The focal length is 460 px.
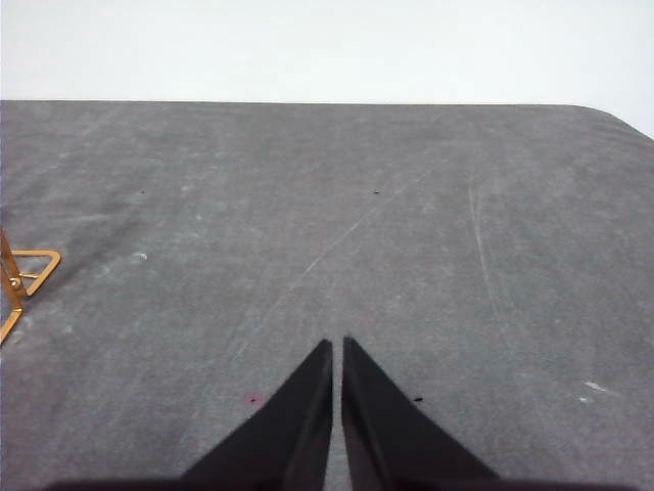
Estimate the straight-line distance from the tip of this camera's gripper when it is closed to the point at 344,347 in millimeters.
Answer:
9

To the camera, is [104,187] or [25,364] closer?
[25,364]

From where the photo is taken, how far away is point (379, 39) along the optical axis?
0.639 meters

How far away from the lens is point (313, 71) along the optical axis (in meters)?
0.660

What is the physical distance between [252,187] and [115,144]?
198mm

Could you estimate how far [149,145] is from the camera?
538 mm

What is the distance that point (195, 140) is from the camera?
1.819ft

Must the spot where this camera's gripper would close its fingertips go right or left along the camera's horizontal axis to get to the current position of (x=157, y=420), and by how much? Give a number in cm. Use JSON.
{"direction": "left", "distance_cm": 9.1}

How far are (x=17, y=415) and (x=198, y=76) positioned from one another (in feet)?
1.758

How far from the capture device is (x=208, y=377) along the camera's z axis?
0.260 meters

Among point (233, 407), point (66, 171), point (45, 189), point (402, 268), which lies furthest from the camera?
point (66, 171)

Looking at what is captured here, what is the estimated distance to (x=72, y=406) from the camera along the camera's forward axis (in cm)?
24.3

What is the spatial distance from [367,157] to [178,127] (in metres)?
0.250

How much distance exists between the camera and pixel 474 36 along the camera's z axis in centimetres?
64.1

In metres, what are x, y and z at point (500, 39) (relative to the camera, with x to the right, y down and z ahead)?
(0.230, -0.285, 0.645)

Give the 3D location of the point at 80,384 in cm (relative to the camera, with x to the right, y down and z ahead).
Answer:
(-14.0, 7.7, 25.5)

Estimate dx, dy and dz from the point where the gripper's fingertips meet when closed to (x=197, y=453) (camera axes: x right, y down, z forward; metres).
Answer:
(-0.067, 0.071, 0.099)

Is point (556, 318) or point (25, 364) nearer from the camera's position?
point (25, 364)

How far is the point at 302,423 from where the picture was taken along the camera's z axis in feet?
0.265

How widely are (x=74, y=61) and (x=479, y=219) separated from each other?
1.939ft

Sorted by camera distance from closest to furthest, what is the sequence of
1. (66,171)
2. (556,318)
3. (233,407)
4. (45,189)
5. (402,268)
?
(233,407)
(556,318)
(402,268)
(45,189)
(66,171)

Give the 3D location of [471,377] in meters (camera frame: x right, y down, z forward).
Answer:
(0.078, 0.077, 0.265)

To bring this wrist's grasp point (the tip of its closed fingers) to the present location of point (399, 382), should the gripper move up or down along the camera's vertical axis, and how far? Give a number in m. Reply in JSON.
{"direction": "down", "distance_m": 0.048}

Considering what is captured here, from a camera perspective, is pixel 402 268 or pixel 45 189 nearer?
pixel 402 268

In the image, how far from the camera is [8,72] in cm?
64.8

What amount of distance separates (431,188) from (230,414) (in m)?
0.307

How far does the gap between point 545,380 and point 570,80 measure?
0.566 meters
